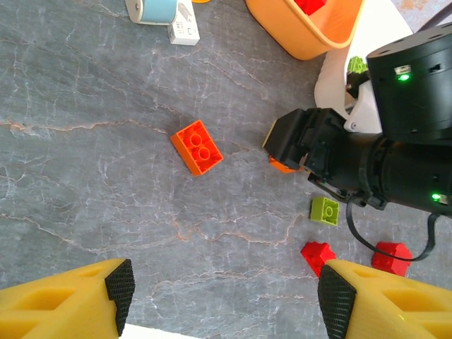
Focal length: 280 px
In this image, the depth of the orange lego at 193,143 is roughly 29 cm.
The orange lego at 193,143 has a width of 4 cm.
